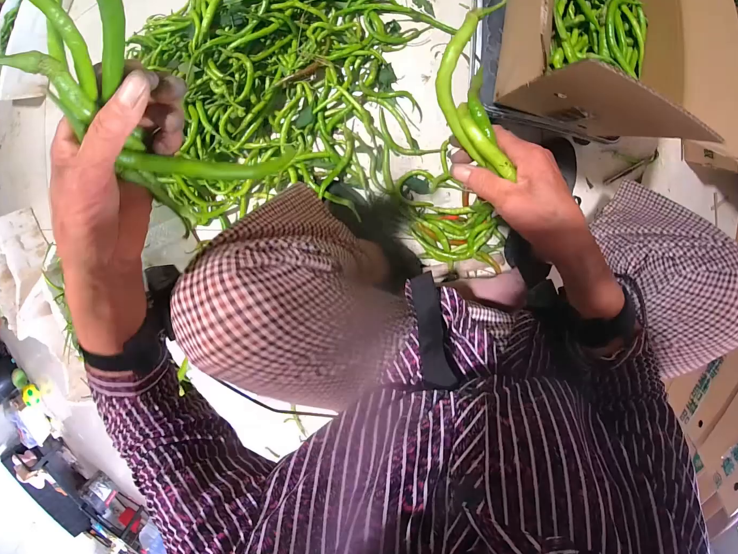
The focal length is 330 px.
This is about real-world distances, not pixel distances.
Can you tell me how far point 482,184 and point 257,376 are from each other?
8.95 inches

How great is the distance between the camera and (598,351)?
0.818ft

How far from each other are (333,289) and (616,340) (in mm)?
268

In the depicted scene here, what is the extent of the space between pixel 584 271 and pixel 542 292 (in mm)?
74

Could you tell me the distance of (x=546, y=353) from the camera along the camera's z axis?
331 mm

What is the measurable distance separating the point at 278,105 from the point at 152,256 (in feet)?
1.326

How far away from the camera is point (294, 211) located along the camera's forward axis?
39.4 cm

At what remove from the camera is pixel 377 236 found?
0.646 m

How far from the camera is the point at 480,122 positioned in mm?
234

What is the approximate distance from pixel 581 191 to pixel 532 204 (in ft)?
1.560

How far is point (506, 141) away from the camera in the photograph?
0.762 feet

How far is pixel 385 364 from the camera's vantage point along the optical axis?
0.349 metres

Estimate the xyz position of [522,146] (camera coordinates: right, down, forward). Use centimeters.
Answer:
(11.9, -10.0, 22.2)

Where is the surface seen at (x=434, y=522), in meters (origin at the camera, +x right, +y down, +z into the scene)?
(0.041, 0.154, 0.162)

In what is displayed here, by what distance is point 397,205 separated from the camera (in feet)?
2.048

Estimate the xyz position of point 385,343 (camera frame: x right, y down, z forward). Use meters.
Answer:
(0.018, 0.074, 0.365)

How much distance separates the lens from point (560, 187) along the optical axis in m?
0.210
